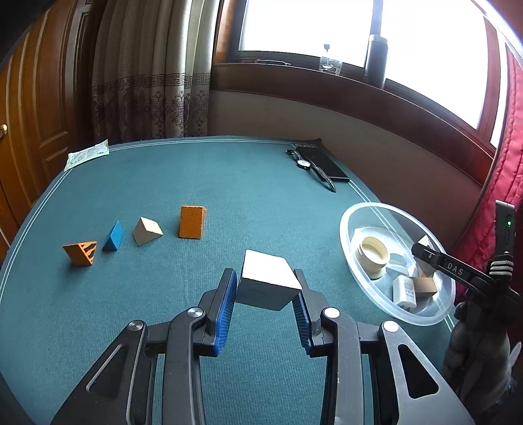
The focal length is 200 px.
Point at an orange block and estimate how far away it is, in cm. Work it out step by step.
Position in the image: (192, 222)
Endpoints: (190, 238), (193, 205)
Apparent size = √((193 - 190)² + (238 - 205)²) = 33 px
True size ≈ 4.2 cm
Distance = focal length × true size / apparent size = 200 × 4.2 / 33 = 25.5 cm
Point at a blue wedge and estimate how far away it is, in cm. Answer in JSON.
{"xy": [114, 236], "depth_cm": 19.8}
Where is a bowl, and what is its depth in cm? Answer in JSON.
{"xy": [352, 215], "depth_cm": 27.9}
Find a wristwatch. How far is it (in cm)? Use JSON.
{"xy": [306, 163], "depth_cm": 44.0}
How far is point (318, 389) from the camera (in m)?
0.129
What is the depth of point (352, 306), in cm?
19.9
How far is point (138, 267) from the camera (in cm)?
19.8
